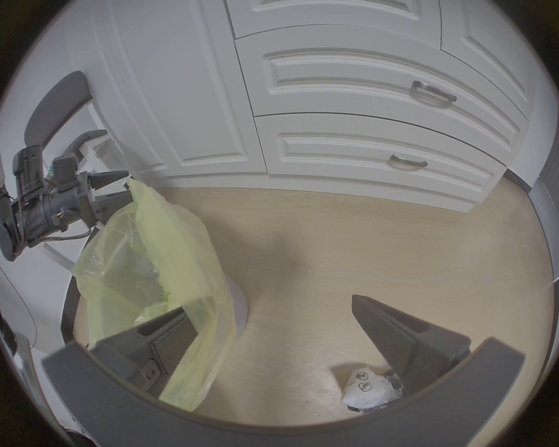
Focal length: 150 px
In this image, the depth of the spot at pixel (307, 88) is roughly 0.239 meters.
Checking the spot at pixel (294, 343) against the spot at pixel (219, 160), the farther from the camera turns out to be the spot at pixel (219, 160).
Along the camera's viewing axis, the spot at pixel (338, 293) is 0.317 meters out.
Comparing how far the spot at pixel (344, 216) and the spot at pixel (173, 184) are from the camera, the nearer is the spot at pixel (344, 216).
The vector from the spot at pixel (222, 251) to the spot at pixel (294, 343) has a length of 0.308 meters.
